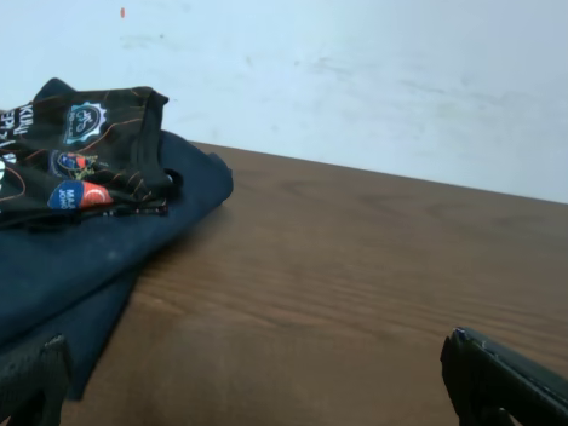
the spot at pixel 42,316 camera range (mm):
231
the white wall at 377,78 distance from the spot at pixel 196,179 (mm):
348
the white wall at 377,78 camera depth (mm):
560
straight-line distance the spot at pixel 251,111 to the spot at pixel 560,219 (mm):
499
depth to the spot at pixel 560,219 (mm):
624
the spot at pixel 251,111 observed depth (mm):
577
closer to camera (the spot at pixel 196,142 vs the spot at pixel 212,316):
spot at pixel 212,316
